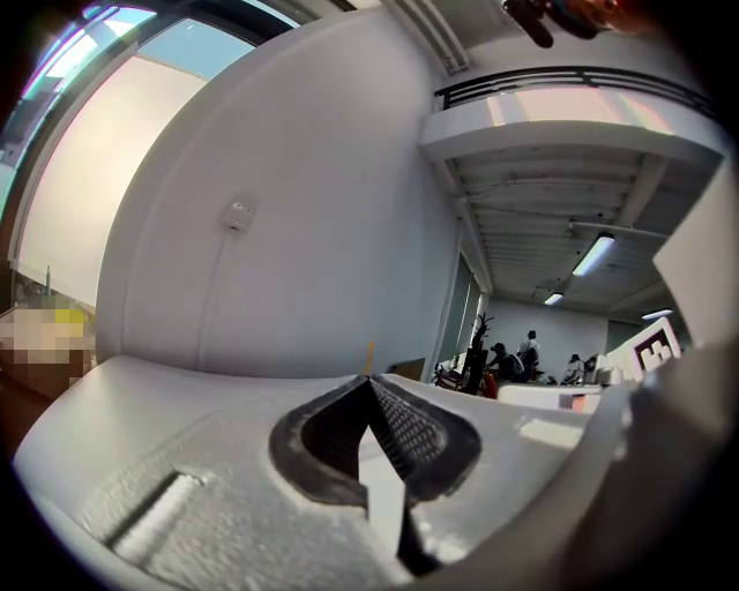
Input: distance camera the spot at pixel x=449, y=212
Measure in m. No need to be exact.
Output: 1.7
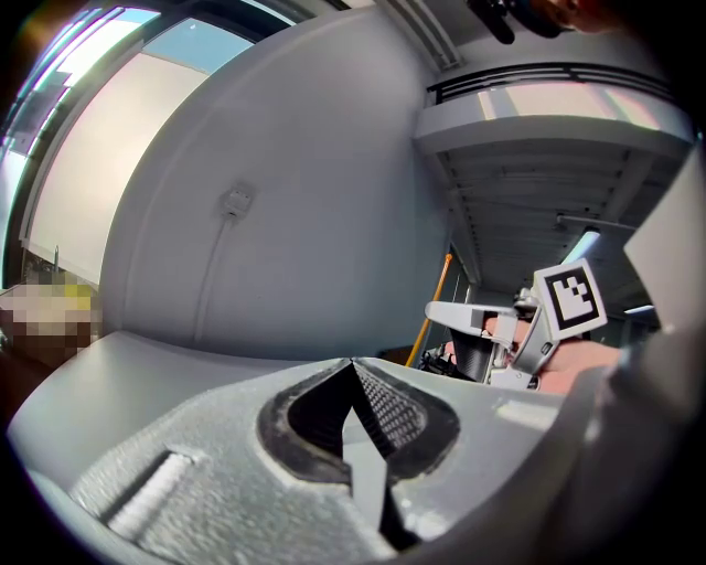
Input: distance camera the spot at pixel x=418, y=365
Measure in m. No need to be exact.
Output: 1.9
